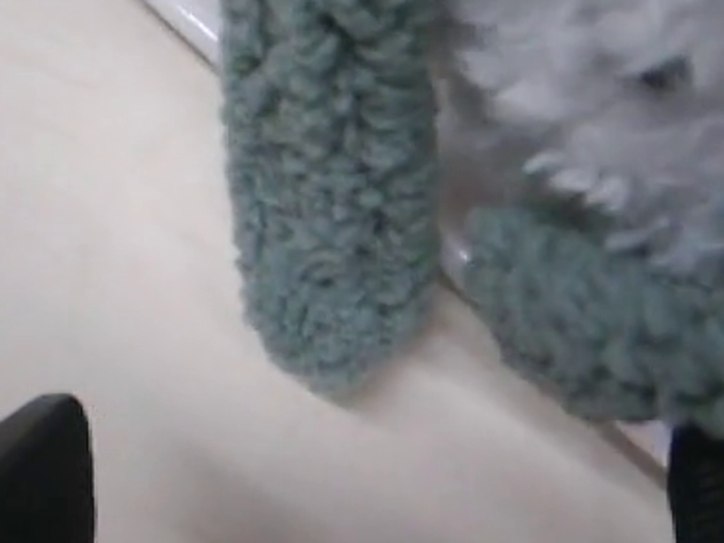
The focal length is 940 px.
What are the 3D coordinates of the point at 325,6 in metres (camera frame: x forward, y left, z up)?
(0.103, 0.004, 0.029)

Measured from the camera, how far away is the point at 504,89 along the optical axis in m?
0.10

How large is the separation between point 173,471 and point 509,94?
0.353 ft

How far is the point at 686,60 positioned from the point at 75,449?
0.266 feet

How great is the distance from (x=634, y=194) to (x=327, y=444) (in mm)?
93

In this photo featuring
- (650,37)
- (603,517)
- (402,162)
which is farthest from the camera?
(603,517)

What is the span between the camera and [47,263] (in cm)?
18.9

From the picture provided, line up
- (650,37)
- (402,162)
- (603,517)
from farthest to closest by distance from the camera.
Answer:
(603,517)
(402,162)
(650,37)

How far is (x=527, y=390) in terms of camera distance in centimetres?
17.4

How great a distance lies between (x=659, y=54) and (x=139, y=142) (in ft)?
0.41

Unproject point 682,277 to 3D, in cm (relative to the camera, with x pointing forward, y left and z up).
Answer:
(9.8, -3.3, -0.1)

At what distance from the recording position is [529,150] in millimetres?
109

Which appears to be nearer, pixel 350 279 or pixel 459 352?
pixel 350 279

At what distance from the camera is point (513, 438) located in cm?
17.3

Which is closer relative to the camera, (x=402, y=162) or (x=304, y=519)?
(x=402, y=162)

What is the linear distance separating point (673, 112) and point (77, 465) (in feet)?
0.26

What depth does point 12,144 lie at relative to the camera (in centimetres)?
19.4

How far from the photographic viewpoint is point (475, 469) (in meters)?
0.17

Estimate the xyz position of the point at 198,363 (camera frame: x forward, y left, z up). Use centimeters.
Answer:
(18.2, 3.1, -1.8)

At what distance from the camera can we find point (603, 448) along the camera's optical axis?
0.17 metres

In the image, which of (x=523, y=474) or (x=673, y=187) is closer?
(x=673, y=187)

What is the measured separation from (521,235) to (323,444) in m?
0.08

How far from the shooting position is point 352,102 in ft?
0.37
